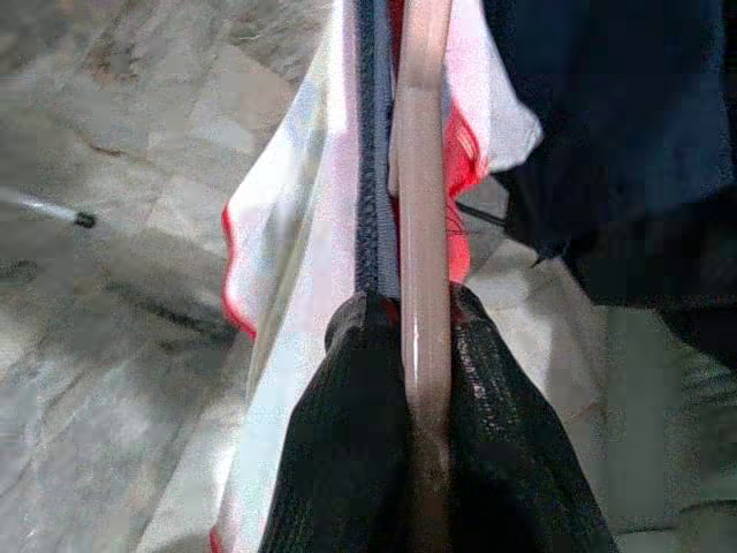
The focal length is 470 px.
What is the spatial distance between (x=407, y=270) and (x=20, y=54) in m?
1.401

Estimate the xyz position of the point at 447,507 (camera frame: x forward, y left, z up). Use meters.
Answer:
(0.062, -0.010, -0.031)

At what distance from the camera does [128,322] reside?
0.806 meters

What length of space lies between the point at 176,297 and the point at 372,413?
85.9 centimetres

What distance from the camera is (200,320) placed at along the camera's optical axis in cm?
82.8

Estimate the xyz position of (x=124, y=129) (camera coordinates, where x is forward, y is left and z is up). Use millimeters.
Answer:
(1027, 538, 315)

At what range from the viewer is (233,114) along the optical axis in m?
1.124

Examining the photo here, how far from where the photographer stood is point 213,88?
1161 millimetres

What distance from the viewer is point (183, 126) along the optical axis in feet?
3.502

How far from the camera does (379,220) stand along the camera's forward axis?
97mm

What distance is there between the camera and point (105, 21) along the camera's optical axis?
121.7 cm

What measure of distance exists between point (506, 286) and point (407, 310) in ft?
3.264

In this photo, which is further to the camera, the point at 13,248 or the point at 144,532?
the point at 13,248

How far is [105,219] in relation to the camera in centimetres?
90.3

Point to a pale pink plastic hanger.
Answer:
(422, 229)

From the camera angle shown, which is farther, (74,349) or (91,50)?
(91,50)

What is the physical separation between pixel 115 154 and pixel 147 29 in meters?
0.472
